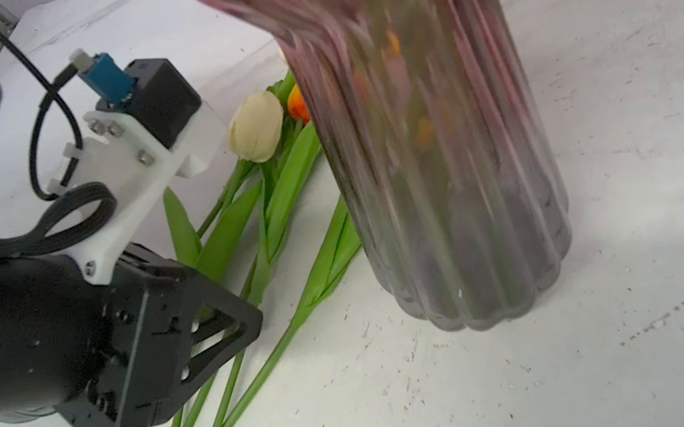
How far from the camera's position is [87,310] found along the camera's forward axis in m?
0.20

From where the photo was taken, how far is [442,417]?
0.24 m

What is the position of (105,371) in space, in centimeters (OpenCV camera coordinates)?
(-9.5, 5.9, 19.9)

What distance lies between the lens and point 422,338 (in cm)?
25.8

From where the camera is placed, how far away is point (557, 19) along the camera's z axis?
31.8cm

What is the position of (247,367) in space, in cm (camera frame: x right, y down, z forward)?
(-5.6, 8.6, 29.3)

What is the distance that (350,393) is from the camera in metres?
0.26

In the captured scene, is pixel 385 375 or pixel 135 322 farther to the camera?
pixel 385 375

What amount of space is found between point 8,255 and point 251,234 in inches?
6.51

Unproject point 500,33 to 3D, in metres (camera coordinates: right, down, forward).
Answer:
(0.048, -0.051, 0.143)

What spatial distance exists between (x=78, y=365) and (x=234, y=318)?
0.245ft

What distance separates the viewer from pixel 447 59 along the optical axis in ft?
0.42

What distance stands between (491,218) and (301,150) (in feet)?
0.58

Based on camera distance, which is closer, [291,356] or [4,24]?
[291,356]

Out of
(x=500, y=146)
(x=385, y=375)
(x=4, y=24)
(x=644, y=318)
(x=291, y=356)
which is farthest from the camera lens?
(x=4, y=24)

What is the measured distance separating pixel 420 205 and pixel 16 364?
0.501ft

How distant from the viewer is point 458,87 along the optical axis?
136 mm

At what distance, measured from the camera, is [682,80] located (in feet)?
0.86

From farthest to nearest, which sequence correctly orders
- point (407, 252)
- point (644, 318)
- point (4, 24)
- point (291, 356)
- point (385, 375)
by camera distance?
point (4, 24), point (291, 356), point (385, 375), point (644, 318), point (407, 252)

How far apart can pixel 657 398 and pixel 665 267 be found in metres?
0.06

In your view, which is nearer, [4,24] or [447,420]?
[447,420]

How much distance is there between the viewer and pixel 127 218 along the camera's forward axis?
20.8cm

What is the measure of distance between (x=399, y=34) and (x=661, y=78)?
0.767ft
